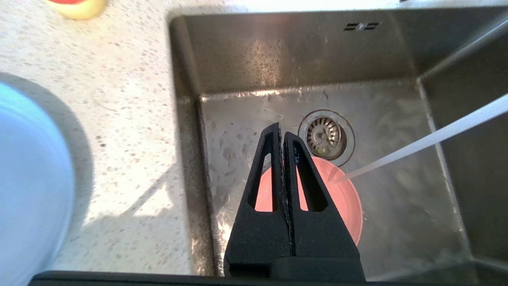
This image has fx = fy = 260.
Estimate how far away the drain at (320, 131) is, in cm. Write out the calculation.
Physical span ≈ 11.4 cm
Edge pixels: (301, 123), (353, 147)
Span in pixels = √((353 − 301)² + (147 − 123)²) = 57 px
Depth = focal length × physical span / span in pixels = 260 × 11.4 / 57 = 52.0 cm
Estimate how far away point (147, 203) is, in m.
0.233
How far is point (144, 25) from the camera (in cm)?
25.7
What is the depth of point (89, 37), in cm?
24.4
